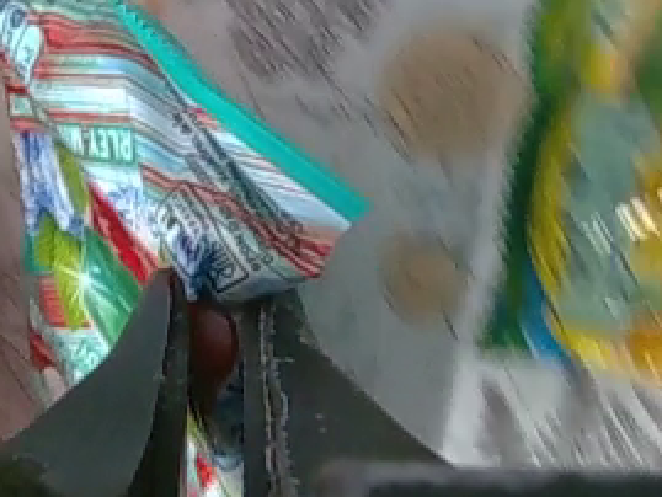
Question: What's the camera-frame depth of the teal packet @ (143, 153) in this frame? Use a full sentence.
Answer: The z-distance from the camera to the teal packet @ (143, 153) is 14.0 cm.

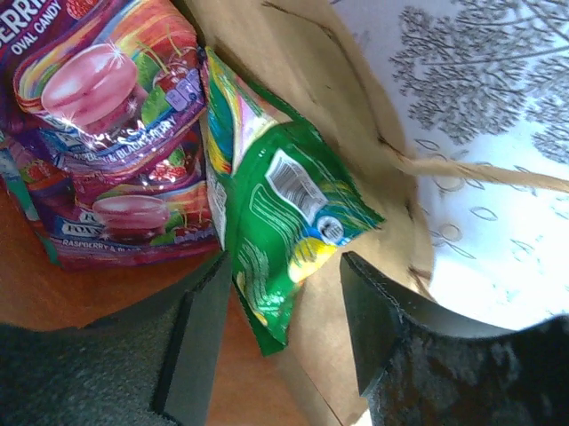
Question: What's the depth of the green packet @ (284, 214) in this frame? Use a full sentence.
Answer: The z-distance from the camera to the green packet @ (284, 214) is 16.9 cm.

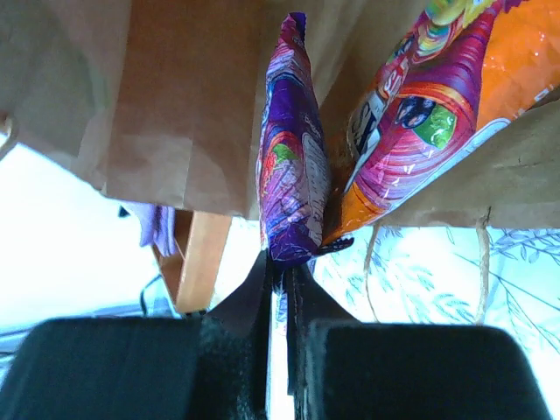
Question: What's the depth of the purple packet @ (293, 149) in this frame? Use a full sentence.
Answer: The z-distance from the camera to the purple packet @ (293, 149) is 13.3 cm.

